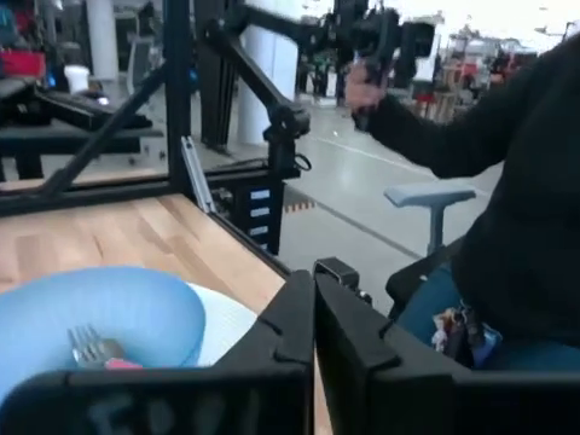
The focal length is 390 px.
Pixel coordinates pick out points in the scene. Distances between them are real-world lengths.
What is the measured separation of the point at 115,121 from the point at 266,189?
339 mm

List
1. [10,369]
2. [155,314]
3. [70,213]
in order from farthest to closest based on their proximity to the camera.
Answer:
[70,213]
[155,314]
[10,369]

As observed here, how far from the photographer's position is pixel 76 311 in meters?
0.34

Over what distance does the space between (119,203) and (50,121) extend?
412mm

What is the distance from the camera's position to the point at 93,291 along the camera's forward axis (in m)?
0.35

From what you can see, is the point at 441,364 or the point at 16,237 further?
the point at 16,237

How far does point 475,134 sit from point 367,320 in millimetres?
605

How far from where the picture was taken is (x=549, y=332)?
19.27 inches

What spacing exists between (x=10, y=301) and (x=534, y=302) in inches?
22.42

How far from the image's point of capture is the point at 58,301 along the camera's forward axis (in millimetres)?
331

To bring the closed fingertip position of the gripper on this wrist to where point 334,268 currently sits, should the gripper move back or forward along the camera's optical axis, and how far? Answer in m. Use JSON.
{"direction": "forward", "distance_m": 0.316}

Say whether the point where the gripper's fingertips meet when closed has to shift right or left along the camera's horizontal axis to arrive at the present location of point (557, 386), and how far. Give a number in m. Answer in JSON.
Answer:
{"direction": "right", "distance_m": 0.017}

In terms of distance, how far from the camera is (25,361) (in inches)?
11.91

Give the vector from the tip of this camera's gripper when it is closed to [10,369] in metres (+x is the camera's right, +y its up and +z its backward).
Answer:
(-0.220, -0.095, -0.178)

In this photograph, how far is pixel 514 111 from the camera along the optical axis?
0.55 m

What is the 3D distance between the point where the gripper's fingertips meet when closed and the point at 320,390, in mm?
255

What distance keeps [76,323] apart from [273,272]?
0.24 metres

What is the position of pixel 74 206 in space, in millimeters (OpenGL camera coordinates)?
(-359, 19, -639)

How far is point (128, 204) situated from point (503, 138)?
1.993ft

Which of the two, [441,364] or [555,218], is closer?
[441,364]

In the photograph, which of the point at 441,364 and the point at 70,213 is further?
the point at 70,213

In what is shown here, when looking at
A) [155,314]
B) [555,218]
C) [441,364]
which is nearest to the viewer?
[441,364]

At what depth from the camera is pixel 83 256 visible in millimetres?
500

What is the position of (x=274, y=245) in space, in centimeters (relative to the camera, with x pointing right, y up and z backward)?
(-3.7, -6.7, -92.9)

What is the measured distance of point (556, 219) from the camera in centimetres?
47.3

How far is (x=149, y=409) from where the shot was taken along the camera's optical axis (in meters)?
0.04

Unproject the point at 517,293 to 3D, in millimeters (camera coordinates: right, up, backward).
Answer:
(299, -99, -516)
